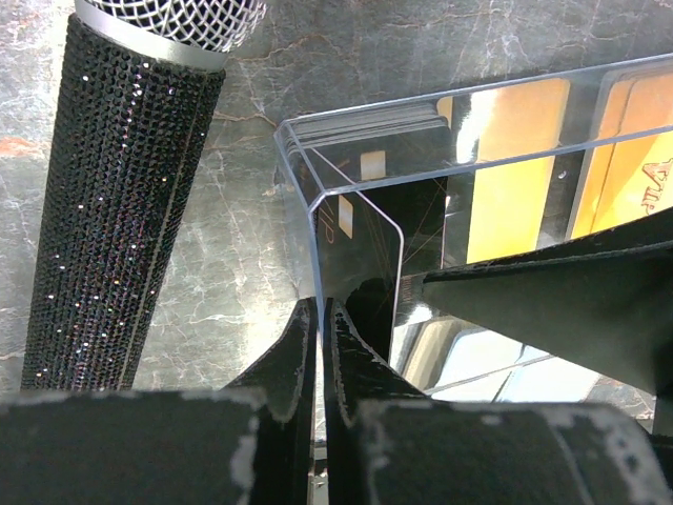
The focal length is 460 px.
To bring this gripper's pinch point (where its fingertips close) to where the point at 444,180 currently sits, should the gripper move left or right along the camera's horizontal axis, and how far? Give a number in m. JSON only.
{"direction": "right", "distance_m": 0.043}

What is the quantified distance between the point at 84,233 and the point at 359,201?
8.2cm

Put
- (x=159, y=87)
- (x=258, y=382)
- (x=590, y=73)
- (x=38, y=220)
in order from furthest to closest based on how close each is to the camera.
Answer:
(x=590, y=73), (x=38, y=220), (x=159, y=87), (x=258, y=382)

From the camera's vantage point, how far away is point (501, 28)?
16.8 cm

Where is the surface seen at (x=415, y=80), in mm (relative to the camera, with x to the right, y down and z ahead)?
(29, -64, 169)

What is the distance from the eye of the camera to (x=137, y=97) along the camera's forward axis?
108 millimetres

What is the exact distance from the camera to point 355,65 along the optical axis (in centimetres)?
16.0

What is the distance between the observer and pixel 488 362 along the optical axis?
0.258m

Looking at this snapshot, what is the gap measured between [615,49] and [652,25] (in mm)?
17

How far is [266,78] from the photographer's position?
0.506ft

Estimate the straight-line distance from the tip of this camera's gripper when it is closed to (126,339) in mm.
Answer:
67

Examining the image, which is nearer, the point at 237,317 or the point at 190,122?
the point at 190,122

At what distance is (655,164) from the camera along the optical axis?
19.9 centimetres

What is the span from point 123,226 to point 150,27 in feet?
0.176

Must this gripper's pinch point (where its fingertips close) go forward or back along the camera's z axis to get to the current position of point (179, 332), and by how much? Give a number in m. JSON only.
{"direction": "forward", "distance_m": 0.054}

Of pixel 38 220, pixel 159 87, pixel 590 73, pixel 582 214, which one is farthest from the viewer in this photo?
pixel 582 214

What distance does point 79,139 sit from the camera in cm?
11.3

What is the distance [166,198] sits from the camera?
127 millimetres

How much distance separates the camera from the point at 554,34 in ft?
0.574

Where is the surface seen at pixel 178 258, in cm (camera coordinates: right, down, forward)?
(-6.4, 0.2, 18.2)

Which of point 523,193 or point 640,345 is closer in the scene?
point 640,345

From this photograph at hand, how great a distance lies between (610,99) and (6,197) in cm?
22.1

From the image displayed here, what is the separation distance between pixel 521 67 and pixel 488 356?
0.151 meters

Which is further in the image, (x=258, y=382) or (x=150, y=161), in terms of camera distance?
(x=150, y=161)

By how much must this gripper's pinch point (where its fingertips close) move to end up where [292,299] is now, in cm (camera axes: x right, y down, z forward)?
(-1.5, 0.3, 6.1)

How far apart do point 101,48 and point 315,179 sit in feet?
0.207

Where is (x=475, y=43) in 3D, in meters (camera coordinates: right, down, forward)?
(0.051, -0.077, 0.168)
